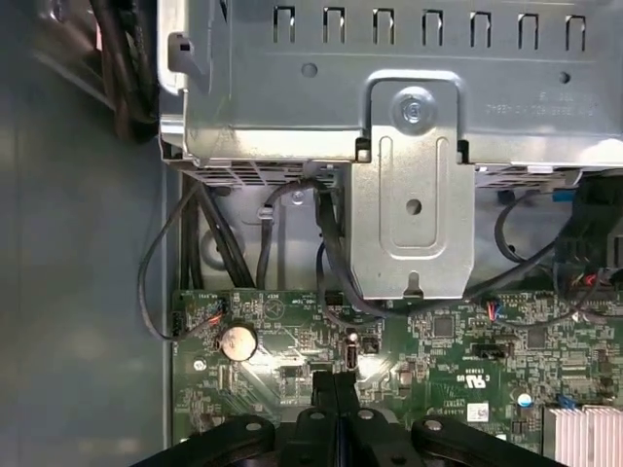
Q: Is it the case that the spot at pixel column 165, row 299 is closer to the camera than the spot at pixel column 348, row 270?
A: no
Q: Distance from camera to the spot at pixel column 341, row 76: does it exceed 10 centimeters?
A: yes
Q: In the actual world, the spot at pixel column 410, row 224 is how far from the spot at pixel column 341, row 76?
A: 6.3 centimeters
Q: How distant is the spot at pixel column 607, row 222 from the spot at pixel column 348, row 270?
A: 11.3 centimeters
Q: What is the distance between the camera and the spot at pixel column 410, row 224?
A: 14.9 centimeters
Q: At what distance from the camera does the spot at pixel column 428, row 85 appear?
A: 14.9 centimeters
